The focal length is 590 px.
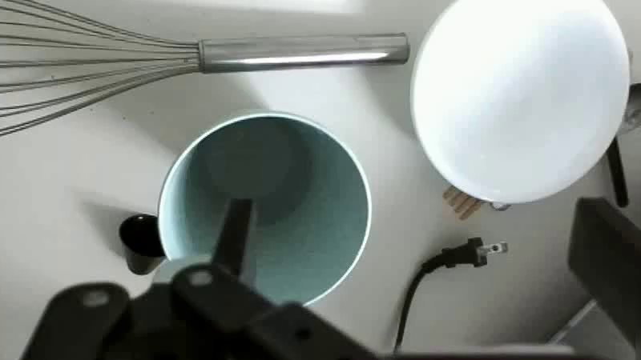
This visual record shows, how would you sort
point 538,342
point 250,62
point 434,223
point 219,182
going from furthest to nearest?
1. point 538,342
2. point 434,223
3. point 219,182
4. point 250,62

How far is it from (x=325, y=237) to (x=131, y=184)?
5.41 inches

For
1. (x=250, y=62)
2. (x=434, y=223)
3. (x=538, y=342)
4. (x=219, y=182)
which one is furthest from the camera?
(x=538, y=342)

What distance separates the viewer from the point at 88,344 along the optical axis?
0.095 metres

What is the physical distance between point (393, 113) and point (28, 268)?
0.248 metres

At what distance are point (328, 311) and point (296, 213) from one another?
0.102 metres

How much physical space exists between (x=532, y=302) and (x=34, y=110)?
36.0 cm

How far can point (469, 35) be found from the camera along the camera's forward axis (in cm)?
34.9

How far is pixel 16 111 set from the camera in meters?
0.335

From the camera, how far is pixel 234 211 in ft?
0.480

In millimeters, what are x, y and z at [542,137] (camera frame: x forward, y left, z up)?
(372, -139, 27)

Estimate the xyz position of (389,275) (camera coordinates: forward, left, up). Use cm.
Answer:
(41.2, -4.8, -6.6)

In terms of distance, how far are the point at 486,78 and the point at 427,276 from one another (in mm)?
144

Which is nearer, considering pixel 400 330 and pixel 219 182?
pixel 219 182

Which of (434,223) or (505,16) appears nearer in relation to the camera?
(505,16)

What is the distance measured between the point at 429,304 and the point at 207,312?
340 millimetres

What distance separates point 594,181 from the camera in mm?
417

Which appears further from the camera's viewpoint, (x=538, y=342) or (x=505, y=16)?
(x=538, y=342)

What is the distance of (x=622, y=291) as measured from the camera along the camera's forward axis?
0.455 ft

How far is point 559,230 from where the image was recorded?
423 millimetres

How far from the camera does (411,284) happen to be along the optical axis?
41.6cm

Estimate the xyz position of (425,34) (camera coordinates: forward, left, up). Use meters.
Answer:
(0.364, -0.065, 0.091)

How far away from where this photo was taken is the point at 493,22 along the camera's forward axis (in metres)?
0.352
